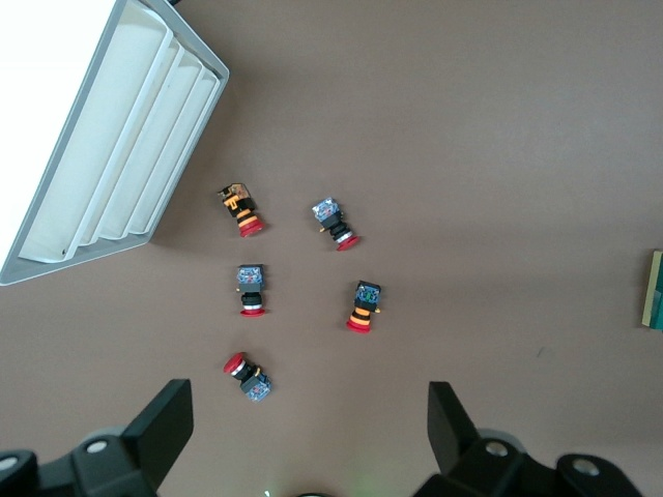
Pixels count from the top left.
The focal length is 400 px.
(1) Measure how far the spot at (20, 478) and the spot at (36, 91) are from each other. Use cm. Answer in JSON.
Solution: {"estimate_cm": 31.7}
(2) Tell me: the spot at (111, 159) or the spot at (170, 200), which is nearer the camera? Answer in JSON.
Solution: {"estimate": "spot at (111, 159)"}
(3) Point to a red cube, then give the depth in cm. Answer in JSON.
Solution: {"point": null, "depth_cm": null}
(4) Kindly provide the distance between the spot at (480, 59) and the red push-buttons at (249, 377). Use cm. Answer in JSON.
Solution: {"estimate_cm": 59.2}
